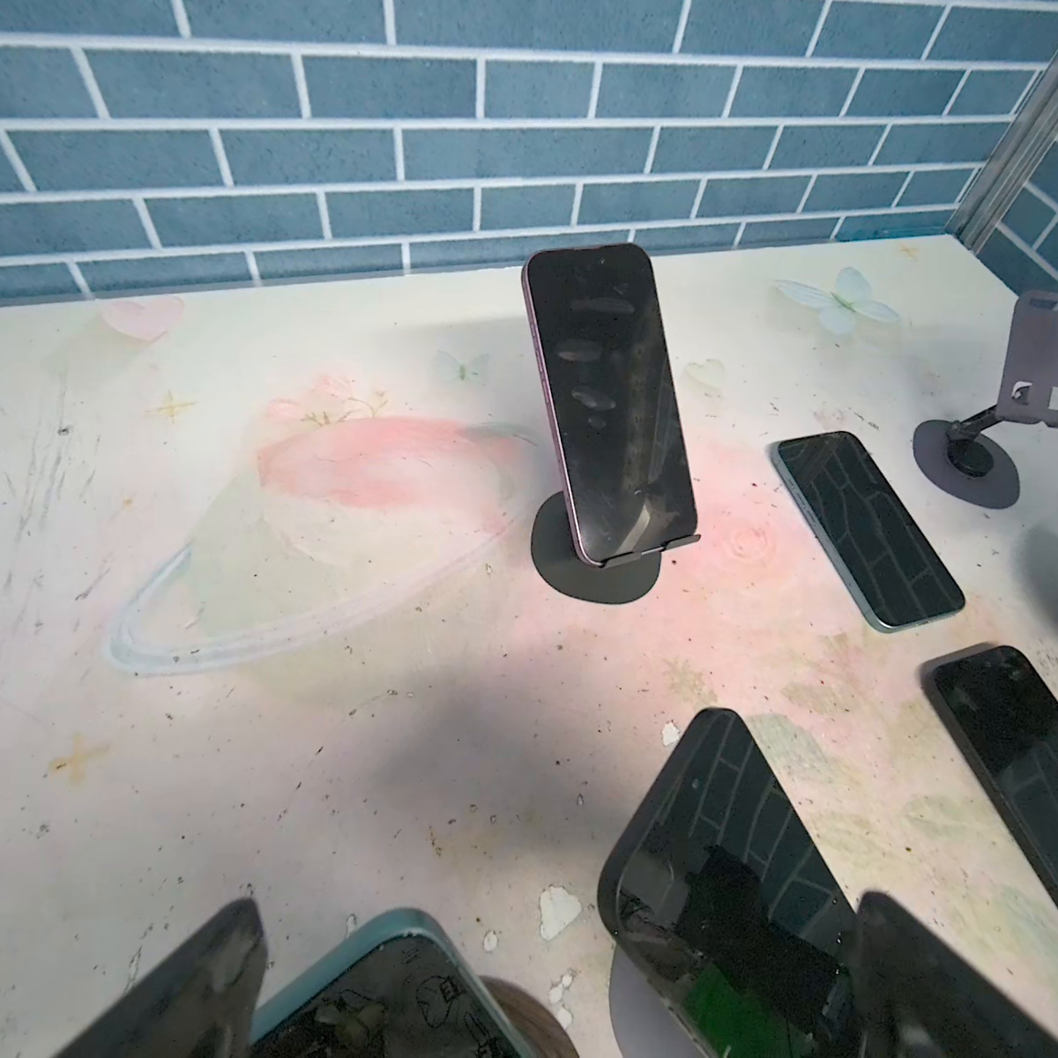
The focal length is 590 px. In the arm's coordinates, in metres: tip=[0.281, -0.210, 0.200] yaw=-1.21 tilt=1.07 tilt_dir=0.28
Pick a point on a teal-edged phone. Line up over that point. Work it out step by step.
Teal-edged phone: at (390, 997)
Where the gripper would land: (478, 979)
Gap right in the image ~ -0.027 m
Gap up in the image ~ -0.008 m
Image right, in the arm's axes = (cos(yaw), sin(yaw)) = (cos(-1.21), sin(-1.21)) = (0.353, -0.936)
Image up, in the arm's axes = (-sin(yaw), cos(yaw)) = (0.936, 0.353)
Move = gap right * image right + gap up * image up = -0.027 * (0.353, -0.936) + (-0.008) * (0.936, 0.353) = (-0.017, 0.022) m
New position = tip + move = (0.281, -0.210) + (-0.017, 0.022) = (0.264, -0.188) m
Distance to move = sqrt((-0.017)**2 + 0.022**2) = 0.028 m
Lined up before moving (within 0.02 m)? 0.028 >= 0.02, so no
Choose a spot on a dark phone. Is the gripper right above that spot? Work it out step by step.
Dark phone: at (589, 292)
Where the gripper would land: (478, 979)
Gap right in the image ~ 0.031 m
Gap up in the image ~ 0.266 m
Image right, in the arm's axes = (cos(yaw), sin(yaw)) = (cos(-1.21), sin(-1.21)) = (0.353, -0.936)
Image up, in the arm's axes = (-sin(yaw), cos(yaw)) = (0.936, 0.353)
Move = gap right * image right + gap up * image up = 0.031 * (0.353, -0.936) + 0.266 * (0.936, 0.353) = (0.260, 0.065) m
New position = tip + move = (0.281, -0.210) + (0.260, 0.065) = (0.541, -0.145) m
Distance to move = sqrt(0.260**2 + 0.065**2) = 0.268 m
Lined up (within 0.02 m)? 0.268 >= 0.02, so no
